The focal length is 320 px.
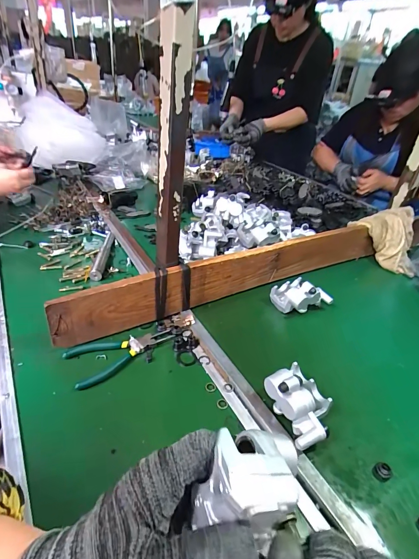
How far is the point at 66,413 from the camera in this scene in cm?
43.0

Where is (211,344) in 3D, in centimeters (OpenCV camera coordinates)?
(0.4, 10.8, 53.7)

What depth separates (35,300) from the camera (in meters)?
0.670

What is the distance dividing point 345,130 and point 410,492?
134.6cm

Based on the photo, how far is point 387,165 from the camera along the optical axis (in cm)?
125.2

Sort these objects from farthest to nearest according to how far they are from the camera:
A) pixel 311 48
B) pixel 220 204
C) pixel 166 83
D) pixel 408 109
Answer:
pixel 311 48, pixel 408 109, pixel 220 204, pixel 166 83

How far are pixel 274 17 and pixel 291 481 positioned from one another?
1.544 m

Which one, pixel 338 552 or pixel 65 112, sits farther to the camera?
pixel 65 112

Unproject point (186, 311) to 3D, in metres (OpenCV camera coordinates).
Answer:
(-0.042, 0.059, 0.589)

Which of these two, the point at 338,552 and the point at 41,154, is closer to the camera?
the point at 338,552

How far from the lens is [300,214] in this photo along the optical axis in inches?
38.15

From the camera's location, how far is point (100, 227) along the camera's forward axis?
82.3 cm

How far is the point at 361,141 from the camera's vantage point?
131.1 cm

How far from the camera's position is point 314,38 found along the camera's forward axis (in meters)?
1.328

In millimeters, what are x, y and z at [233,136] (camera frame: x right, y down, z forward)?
(98, -594, 1339)

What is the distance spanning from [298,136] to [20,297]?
141.5 centimetres

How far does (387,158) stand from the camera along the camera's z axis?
48.64 inches

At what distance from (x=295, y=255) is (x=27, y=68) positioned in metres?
1.476

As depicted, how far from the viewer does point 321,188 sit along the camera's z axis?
52.15 inches

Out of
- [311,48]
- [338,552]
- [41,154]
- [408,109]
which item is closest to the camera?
[338,552]

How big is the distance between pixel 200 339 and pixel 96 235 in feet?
1.403

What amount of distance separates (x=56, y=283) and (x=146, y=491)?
559mm

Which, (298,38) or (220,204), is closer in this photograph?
(220,204)
